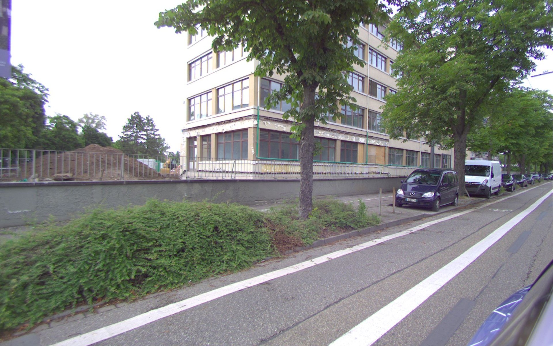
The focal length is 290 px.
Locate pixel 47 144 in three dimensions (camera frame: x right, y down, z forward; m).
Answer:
(-50.96, -5.49, 64.55)

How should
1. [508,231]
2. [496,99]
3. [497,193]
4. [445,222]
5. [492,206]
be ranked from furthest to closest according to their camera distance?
[497,193], [496,99], [492,206], [445,222], [508,231]

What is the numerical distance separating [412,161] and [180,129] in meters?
42.5

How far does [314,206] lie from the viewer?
7.60 meters

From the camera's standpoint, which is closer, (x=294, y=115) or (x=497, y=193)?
(x=294, y=115)

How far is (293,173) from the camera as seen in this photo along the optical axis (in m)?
26.3

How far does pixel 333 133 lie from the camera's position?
30371 millimetres

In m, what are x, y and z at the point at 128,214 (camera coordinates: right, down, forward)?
(-2.21, 0.66, 4.39)

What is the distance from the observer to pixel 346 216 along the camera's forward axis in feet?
25.4

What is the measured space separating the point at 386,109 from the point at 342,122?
14956mm

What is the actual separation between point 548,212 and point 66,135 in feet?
274

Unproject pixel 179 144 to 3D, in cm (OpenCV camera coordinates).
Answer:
(-1052, -279, 3235)

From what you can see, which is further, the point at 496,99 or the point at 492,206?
the point at 496,99

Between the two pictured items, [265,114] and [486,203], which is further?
[265,114]

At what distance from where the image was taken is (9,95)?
2411 centimetres

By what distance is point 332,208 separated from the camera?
7651mm

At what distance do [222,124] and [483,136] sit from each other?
22.8m

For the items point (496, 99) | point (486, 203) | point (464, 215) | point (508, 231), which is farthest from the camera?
point (496, 99)

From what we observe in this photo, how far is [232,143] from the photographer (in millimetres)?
25359

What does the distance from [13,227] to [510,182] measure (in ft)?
107

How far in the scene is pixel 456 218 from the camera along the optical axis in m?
9.67

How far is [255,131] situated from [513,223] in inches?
687

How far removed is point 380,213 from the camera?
9665mm
